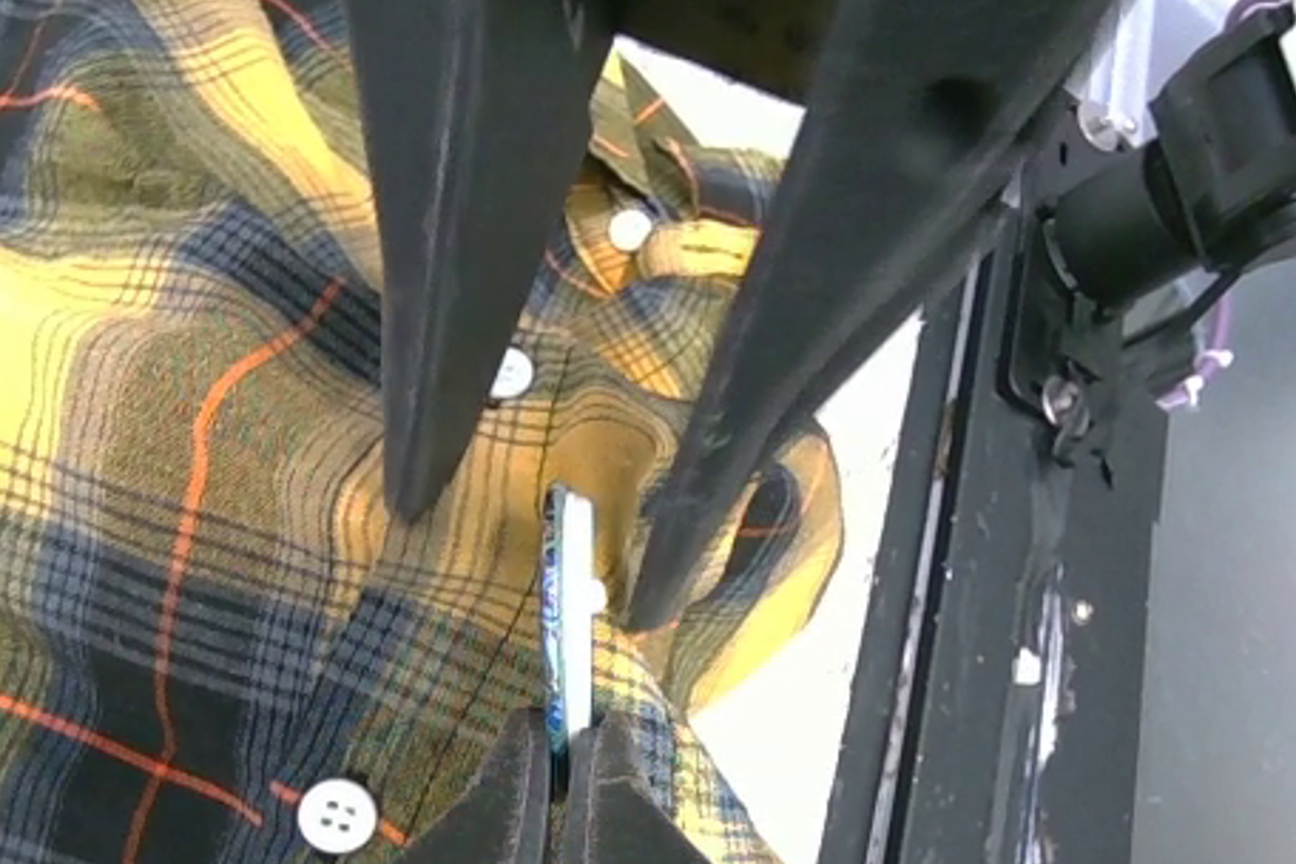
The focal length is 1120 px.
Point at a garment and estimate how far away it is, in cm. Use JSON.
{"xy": [63, 589], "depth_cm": 18.6}
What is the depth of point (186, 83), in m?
0.255
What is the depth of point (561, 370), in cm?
19.1
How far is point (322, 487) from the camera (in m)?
0.188
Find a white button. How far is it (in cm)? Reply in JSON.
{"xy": [336, 817], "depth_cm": 18.1}
